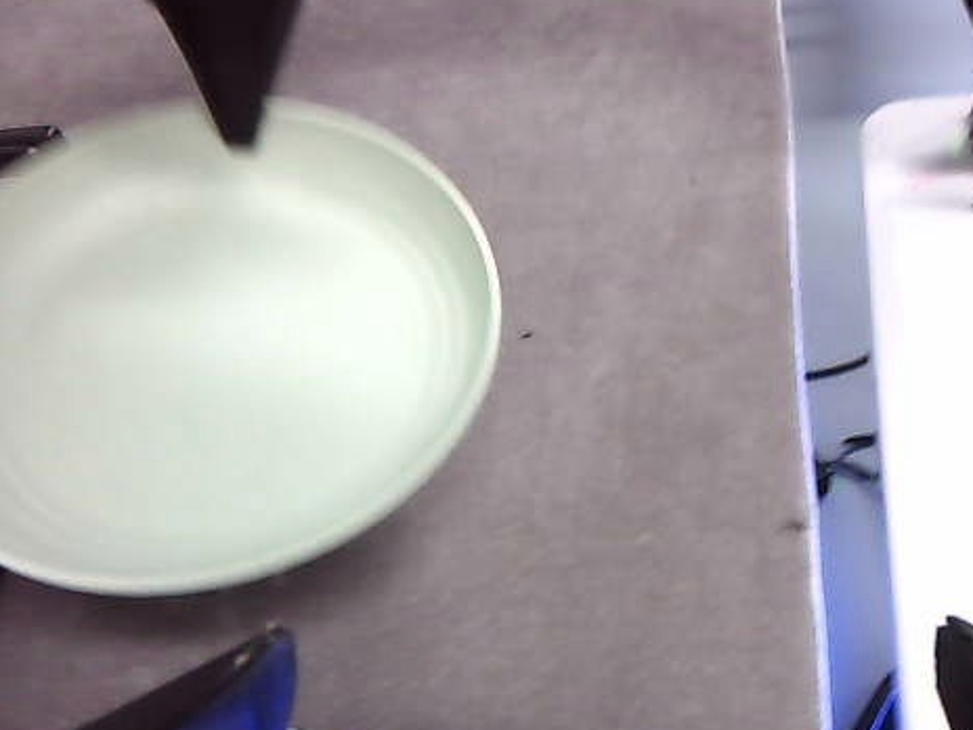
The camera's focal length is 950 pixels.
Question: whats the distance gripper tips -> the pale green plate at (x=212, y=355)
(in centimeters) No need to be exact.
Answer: 29 centimeters.

